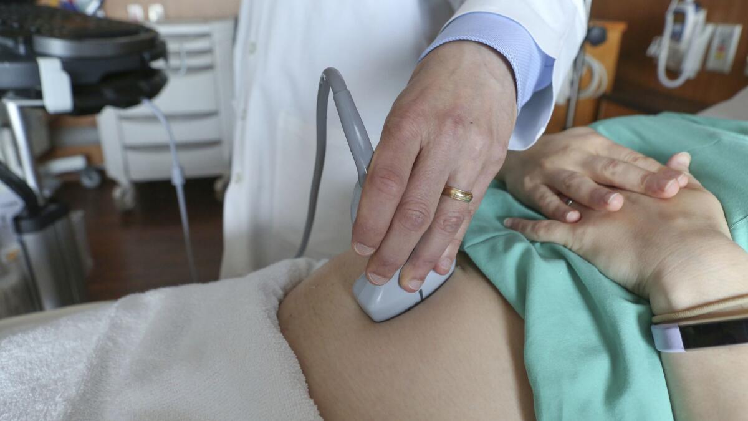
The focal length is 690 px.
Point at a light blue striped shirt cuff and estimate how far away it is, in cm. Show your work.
Position in the image: (506, 47)
Endpoints: (454, 19), (551, 77)
Size in the image = √((551 - 454)² + (77 - 19)²) = 113 px
Actual size ≈ 9.9 cm
Distance = focal length × actual size / size in the image = 690 × 9.9 / 113 = 60.5 cm
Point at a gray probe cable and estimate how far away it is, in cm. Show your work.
Position in the image: (351, 136)
Endpoints: (303, 254), (339, 72)
Size in the image = √((339 - 303)² + (254 - 72)²) = 186 px
Actual size ≈ 14.8 cm
Distance = focal length × actual size / size in the image = 690 × 14.8 / 186 = 54.9 cm
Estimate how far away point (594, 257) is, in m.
0.582
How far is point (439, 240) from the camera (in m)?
0.514
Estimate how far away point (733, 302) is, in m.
0.491
